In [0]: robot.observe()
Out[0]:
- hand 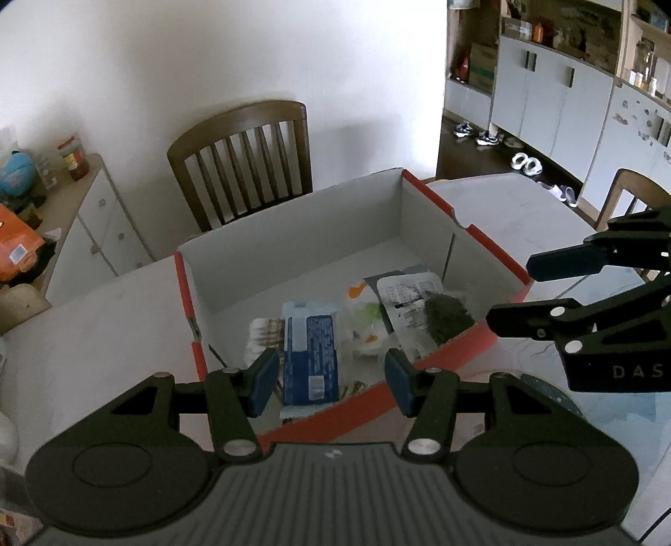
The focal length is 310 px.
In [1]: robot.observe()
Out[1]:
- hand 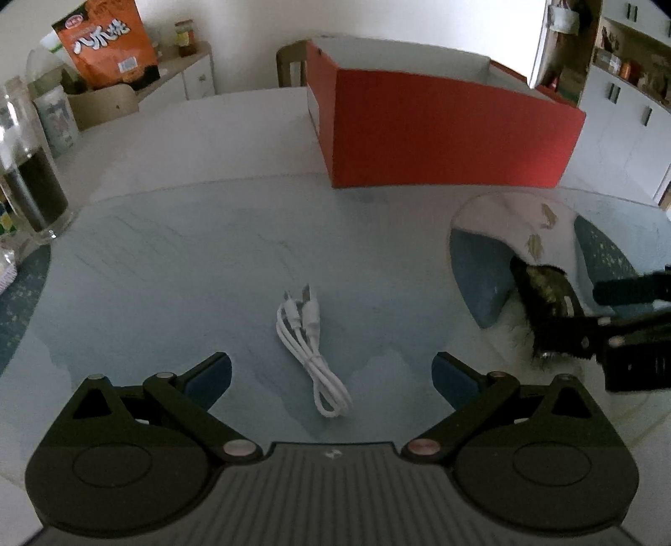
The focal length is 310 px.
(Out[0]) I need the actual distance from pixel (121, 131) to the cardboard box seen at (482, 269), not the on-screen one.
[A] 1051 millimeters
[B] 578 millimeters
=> A
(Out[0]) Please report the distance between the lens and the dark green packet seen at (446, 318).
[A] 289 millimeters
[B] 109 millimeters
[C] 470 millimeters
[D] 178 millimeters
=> A
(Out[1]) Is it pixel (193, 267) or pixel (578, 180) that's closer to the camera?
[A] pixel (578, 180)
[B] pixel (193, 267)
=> B
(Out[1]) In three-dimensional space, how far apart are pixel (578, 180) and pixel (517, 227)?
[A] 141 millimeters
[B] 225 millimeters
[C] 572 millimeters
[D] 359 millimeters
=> B
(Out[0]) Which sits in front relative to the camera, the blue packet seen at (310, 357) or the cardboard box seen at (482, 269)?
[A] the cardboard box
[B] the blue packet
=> B
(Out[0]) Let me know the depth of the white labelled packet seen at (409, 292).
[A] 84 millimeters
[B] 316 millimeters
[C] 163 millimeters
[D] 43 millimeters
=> B
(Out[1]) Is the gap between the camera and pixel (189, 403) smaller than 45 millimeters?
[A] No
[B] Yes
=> A
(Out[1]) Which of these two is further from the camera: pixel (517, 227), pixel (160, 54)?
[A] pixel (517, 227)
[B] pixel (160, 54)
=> B
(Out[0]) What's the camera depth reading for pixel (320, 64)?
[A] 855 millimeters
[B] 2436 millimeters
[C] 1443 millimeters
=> A
